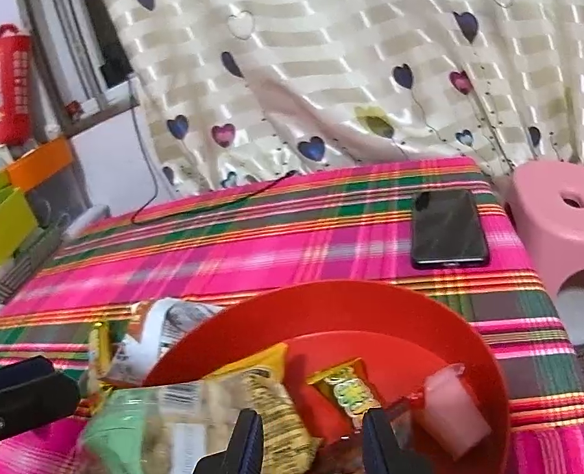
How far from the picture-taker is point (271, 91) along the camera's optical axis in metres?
0.659

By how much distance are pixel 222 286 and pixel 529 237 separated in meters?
0.413

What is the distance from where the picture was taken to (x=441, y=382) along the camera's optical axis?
18.2 cm

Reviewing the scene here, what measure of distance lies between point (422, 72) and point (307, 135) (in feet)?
0.769

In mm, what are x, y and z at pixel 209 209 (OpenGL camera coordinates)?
(-133, 48, -641)

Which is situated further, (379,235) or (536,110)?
(536,110)

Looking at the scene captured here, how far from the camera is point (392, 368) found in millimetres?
254

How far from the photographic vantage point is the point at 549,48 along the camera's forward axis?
0.539 meters

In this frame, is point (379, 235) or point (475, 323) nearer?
point (475, 323)

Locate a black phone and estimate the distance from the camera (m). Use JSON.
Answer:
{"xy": [448, 230], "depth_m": 0.389}

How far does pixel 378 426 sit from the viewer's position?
101 mm

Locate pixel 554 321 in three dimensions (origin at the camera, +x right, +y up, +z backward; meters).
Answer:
(0.201, -0.056, -0.254)

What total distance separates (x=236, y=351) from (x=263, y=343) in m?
0.022

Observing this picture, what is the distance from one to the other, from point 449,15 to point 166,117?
525 mm

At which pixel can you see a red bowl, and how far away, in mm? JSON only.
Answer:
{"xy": [480, 356], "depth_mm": 194}

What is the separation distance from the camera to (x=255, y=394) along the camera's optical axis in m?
0.186

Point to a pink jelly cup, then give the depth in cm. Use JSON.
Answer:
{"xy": [448, 408], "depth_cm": 17.6}

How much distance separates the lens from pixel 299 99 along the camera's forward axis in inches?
24.91

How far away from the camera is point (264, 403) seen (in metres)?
0.186

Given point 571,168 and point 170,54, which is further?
point 170,54

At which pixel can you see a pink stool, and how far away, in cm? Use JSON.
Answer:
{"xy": [577, 227], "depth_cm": 44.1}
